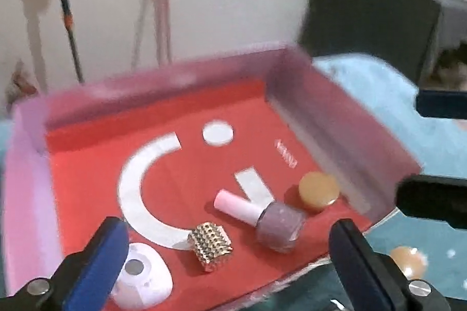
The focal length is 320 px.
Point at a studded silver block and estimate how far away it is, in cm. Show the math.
Position in the image: (210, 246)
Endpoints: (194, 254), (226, 234)
Span in pixels = √((226 - 194)² + (254 - 234)²) = 38 px
Real span ≈ 2.8 cm
Depth = focal length · real span / span in pixels = 320 · 2.8 / 38 = 23.6 cm
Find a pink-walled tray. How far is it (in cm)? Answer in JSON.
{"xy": [23, 181], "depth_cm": 23.0}
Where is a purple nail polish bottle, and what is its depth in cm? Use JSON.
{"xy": [279, 225], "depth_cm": 24.5}
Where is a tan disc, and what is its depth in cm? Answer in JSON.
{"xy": [318, 191], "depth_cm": 27.3}
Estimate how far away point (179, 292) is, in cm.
21.4
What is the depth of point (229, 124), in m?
0.351
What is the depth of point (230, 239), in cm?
25.3
